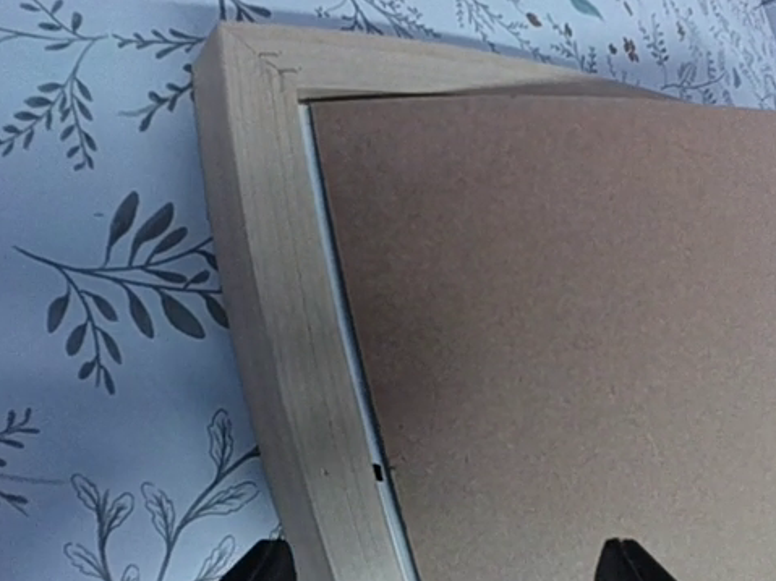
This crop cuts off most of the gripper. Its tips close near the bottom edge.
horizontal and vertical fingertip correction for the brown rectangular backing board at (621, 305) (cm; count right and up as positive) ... (5.5, 0.9)
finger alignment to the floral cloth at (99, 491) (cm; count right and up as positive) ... (-7.9, 0.1)
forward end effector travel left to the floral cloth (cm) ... 1.1
